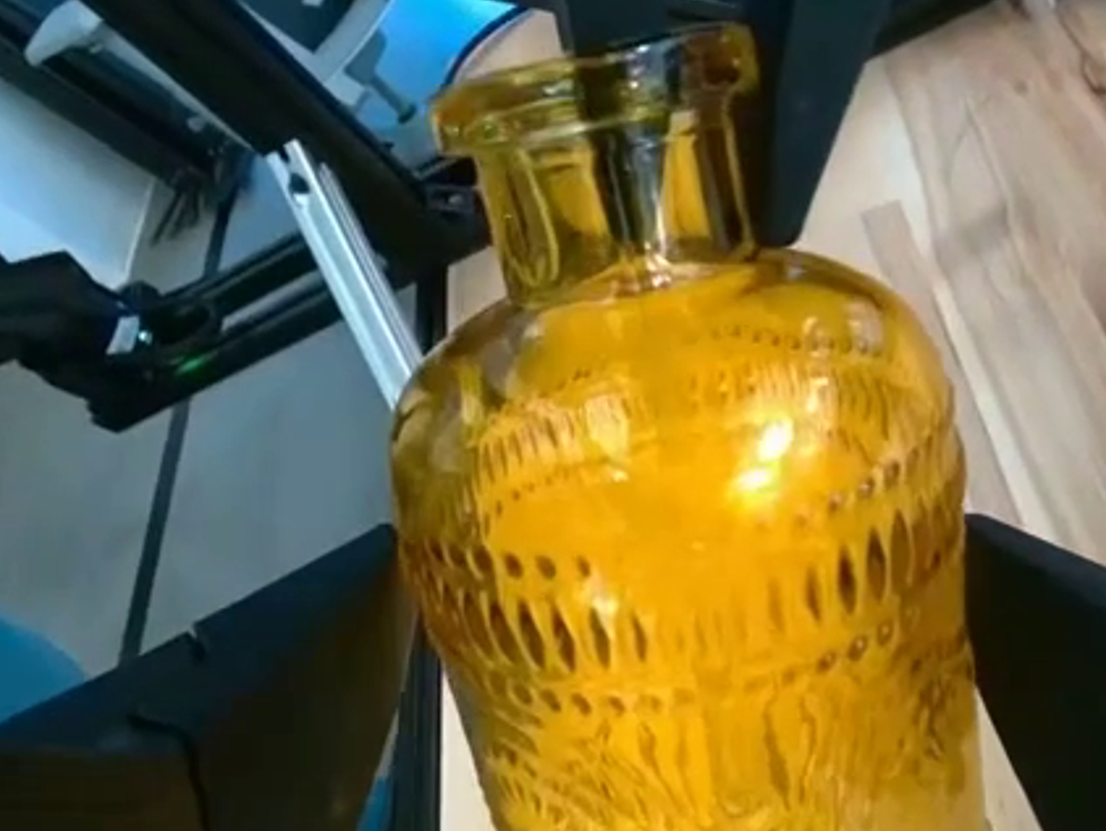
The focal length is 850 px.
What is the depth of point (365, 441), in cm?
178.1
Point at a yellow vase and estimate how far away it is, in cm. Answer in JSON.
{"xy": [682, 470], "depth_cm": 7.7}
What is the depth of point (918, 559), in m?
0.085
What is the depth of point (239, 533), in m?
1.863
